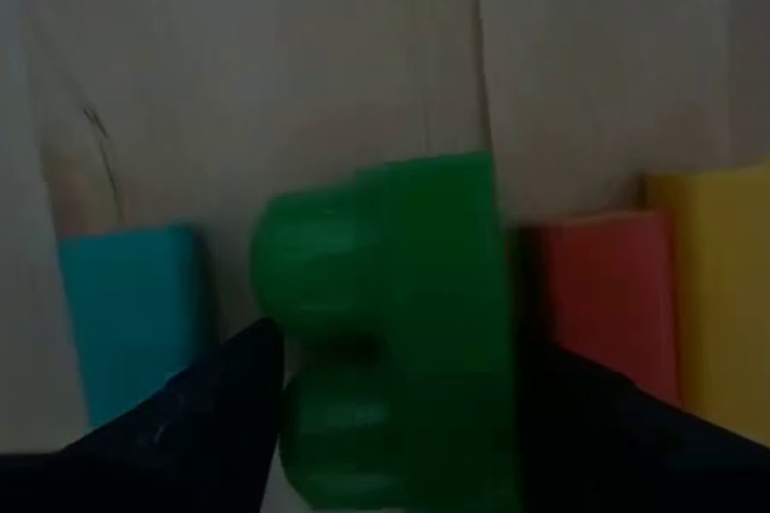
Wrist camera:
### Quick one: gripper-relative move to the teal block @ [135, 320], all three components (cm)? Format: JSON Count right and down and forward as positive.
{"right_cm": -4.8, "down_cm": -0.7, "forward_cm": -0.4}

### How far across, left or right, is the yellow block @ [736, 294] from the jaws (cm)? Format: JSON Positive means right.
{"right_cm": 6.3}

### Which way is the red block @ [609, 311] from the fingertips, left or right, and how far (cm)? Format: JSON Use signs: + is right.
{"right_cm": 3.9}

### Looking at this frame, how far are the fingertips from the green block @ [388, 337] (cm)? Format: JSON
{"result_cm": 2.2}

